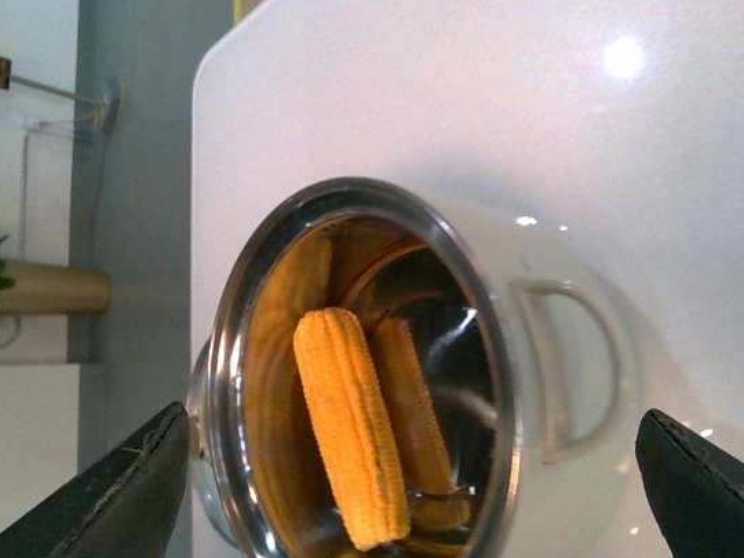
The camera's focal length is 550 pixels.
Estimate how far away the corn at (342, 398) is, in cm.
32.8
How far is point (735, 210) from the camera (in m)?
0.29
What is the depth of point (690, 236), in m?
0.30
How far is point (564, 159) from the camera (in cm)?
35.7
